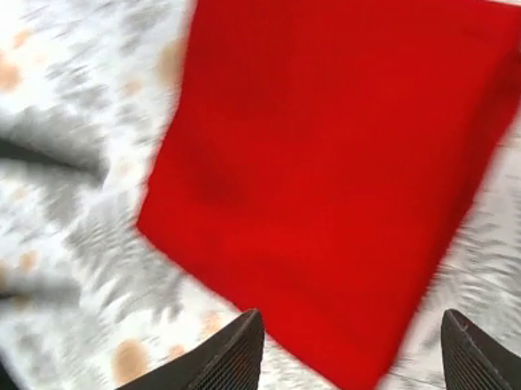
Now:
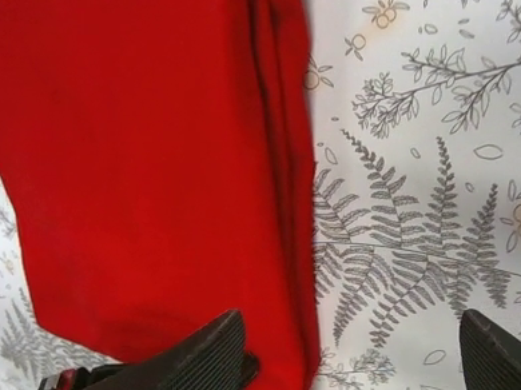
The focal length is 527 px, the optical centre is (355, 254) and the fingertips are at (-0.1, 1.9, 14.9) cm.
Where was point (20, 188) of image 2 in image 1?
[192, 113]
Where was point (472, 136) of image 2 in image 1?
out of view
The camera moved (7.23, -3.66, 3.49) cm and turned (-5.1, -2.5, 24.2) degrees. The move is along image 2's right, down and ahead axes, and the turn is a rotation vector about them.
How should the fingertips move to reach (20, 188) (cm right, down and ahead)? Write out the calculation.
Same point in image 1: (192, 113)
Lens distortion: small
Without the rotation = (192, 113) rotated by (5.1, 2.5, -24.2) degrees = (160, 141)
Disparity in x = 160 - 20 = 140 px
Pixels from centre = 160 - 355 = -195 px
Depth = (focal length * move right - pixels from centre * move ahead) / disparity = (527 * 7.23 - (-195) * 3.49) / 140 = (3810.21 - (-680.55)) / 140 = 4490.76 / 140 = 32.1 cm
Right of the camera ≈ -20.7 cm
Down from the camera ≈ -4.0 cm
Offset = (right, down, depth) - fingertips = (-20.7, -4.0, 32.1) - (-0.1, 1.9, 14.9) = (-20.6, -5.9, 17.2) cm
Would the fingertips close on that exact spot? no
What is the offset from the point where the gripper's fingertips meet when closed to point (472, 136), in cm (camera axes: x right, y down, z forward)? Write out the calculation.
Same point in image 1: out of view, so can't triangulate
Depth by eye ≈ 19.7 cm
Right of the camera = (x - centre x) * depth / focal length = (472 - 355) * 19.7 / 527 = 4.4 cm
Down from the camera = (y - centre y) * depth / focal length = (136 - 254) * 19.7 / 527 = -4.4 cm
Offset = (right, down, depth) - fingertips = (4.4, -4.4, 19.7) - (-0.1, 1.9, 14.9) = (4.5, -6.3, 4.8) cm
Would the fingertips close on that exact spot? no
